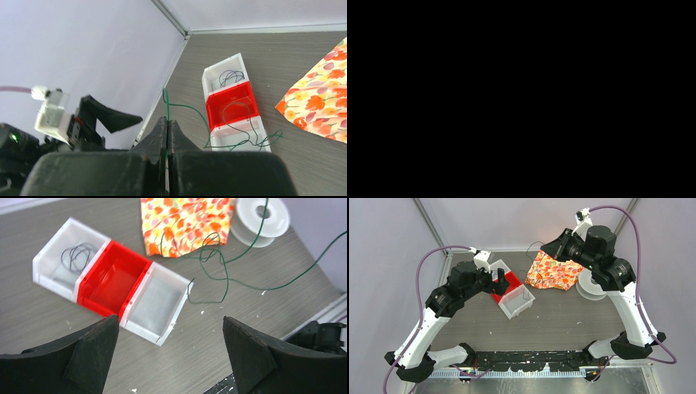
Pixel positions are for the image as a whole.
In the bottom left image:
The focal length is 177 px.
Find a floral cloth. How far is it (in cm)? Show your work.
Pixel: (184, 222)
Edges: (141, 228), (230, 228)
Size in pixels = 230 - 141 = 89 px
Actual size ≈ 29.9 cm
Distance from the camera = focal length * actual size / size in pixels = 177 * 29.9 / 89 = 59.5 cm
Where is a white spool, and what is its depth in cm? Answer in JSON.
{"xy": [276, 219], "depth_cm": 59.9}
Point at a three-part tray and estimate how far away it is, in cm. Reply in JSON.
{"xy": [82, 286], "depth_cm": 41.5}
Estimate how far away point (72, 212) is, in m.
0.54
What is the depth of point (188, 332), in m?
0.51
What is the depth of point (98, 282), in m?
0.49
